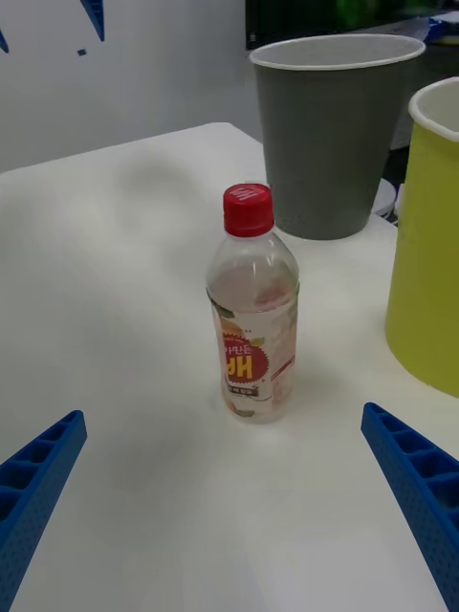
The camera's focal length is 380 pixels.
What's the distance to pixel (x=412, y=48) from the camera position?
A: 24.8 centimetres
B: 7.1 centimetres
C: 46.4 centimetres
D: 13.3 centimetres
C
Checking: how far is the bottle located at (x=252, y=305) from my camera right now?
A: 14.8 centimetres
B: 25.0 centimetres
C: 8.8 centimetres
B
What's the distance from my viewpoint to pixel (x=135, y=246)?
A: 169.4 centimetres
B: 35.1 centimetres
C: 100.2 centimetres
D: 59.3 centimetres
D
Checking: how far is pixel (x=190, y=80) from the bottle located at (x=252, y=305)?
A: 336.4 centimetres
B: 96.6 centimetres
C: 180.2 centimetres
D: 51.7 centimetres
C
